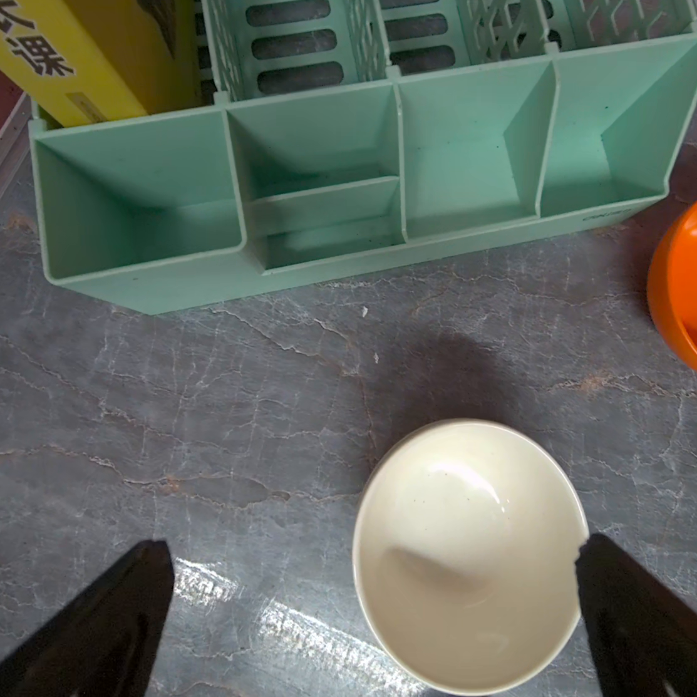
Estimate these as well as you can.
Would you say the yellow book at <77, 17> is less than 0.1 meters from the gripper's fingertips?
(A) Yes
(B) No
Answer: B
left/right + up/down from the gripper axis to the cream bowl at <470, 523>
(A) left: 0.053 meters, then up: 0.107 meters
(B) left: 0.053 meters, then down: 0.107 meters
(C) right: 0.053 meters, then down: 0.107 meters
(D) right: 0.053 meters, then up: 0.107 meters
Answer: C
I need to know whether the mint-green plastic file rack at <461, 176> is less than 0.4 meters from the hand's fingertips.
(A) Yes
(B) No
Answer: A
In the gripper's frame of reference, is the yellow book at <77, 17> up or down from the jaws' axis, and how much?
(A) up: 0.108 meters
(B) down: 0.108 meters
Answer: A
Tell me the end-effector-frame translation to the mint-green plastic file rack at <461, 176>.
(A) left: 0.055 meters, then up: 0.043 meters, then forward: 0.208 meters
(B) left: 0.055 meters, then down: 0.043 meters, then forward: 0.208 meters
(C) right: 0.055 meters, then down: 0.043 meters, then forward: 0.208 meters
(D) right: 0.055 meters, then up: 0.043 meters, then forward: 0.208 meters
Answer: D
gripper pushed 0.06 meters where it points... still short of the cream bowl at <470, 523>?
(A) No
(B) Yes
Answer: B
